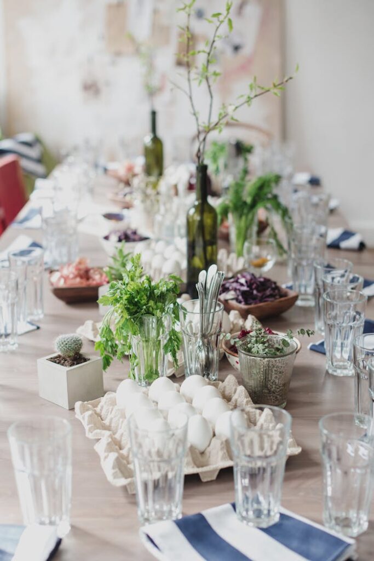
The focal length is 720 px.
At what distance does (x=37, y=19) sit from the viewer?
5.18m

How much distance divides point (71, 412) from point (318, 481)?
48 centimetres

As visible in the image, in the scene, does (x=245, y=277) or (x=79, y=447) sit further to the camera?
(x=245, y=277)

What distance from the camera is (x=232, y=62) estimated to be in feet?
17.0

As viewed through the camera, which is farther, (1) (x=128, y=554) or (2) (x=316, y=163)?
(2) (x=316, y=163)

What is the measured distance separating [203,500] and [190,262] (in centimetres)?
100

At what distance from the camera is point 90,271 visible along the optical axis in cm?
210

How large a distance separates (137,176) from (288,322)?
184 cm

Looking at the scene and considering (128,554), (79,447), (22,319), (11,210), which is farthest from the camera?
(11,210)

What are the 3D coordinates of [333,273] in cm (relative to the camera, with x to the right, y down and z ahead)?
(38, -2, 190)

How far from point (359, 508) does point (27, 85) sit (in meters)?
4.84

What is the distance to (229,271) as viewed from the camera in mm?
2184

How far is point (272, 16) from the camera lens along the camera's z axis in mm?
5090

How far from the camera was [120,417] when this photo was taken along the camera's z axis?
49.8 inches

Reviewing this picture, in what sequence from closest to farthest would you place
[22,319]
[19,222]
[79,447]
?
[79,447]
[22,319]
[19,222]

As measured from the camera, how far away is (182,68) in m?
5.29

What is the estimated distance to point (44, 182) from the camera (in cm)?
379

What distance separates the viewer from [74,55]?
525 centimetres

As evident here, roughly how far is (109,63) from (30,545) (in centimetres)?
470

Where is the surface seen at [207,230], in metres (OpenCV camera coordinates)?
(0.06, -0.14, 2.04)

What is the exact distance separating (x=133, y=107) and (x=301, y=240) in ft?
11.3

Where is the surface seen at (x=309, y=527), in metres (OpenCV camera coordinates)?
(0.17, 0.34, 1.00)

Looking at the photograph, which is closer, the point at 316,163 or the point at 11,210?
the point at 11,210
